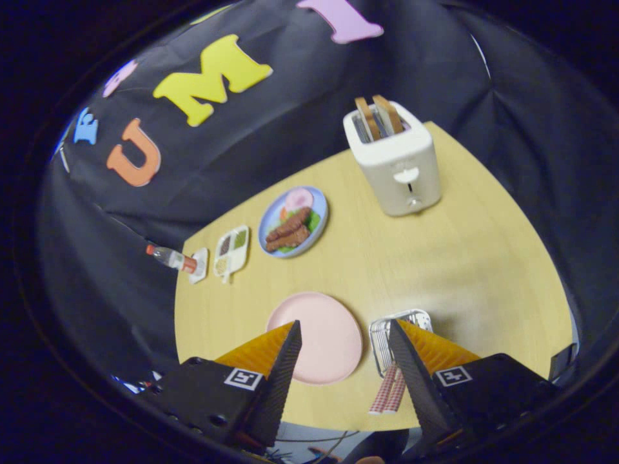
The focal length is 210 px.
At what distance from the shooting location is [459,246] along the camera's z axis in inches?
11.13

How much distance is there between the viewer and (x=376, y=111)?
32.3cm

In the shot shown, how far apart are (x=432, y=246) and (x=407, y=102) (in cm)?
57.8

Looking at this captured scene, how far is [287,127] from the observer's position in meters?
0.600

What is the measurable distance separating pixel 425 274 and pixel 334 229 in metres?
0.224

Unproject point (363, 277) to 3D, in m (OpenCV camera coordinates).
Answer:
(0.095, 0.094, 0.355)

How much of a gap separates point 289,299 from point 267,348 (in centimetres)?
29.1

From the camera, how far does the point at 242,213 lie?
0.692 metres

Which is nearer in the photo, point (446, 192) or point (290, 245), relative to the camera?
point (446, 192)

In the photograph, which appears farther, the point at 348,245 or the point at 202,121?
the point at 202,121

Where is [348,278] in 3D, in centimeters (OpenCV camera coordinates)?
(7.0, 9.9, 37.0)

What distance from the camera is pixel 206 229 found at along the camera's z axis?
2.691 ft

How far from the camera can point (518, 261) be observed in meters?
0.202

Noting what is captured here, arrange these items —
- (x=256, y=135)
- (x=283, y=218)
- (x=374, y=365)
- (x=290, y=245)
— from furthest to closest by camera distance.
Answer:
(x=256, y=135), (x=283, y=218), (x=290, y=245), (x=374, y=365)

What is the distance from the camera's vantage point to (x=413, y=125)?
0.836 ft

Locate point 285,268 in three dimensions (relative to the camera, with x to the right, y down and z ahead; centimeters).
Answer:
(-5.5, 9.3, 46.3)

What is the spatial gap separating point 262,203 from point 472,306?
2.103ft

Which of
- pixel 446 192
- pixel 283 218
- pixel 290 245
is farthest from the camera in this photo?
pixel 283 218

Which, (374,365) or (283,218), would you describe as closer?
(374,365)

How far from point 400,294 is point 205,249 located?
65.2 cm

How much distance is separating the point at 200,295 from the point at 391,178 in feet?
2.284

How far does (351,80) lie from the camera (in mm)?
459

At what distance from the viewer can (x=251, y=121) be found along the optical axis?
57.0 cm
